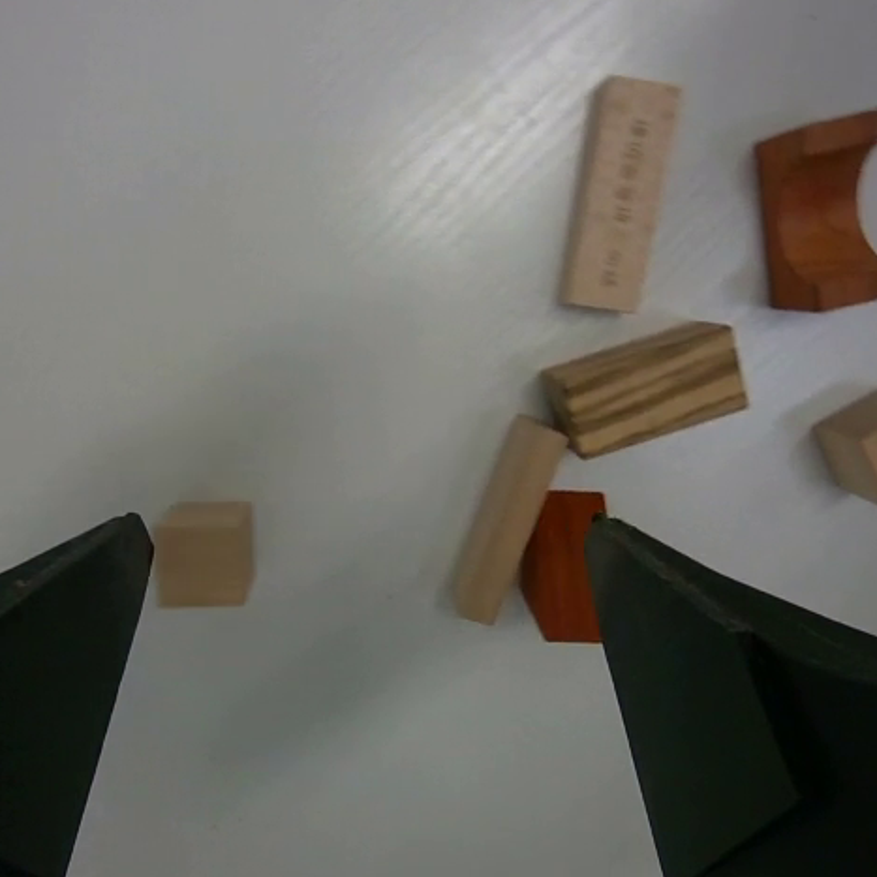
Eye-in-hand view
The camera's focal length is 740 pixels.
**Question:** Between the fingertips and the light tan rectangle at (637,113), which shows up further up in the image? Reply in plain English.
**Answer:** In the image, the light tan rectangle at (637,113) appears further up.

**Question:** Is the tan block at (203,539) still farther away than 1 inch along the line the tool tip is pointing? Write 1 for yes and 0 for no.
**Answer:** 1

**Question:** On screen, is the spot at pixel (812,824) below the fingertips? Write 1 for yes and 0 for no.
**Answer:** 1.

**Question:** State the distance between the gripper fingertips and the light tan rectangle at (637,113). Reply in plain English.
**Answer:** Around 7.1 inches, I'd say.

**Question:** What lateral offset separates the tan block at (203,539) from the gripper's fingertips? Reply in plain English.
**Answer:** Around 2.3 inches to the left.

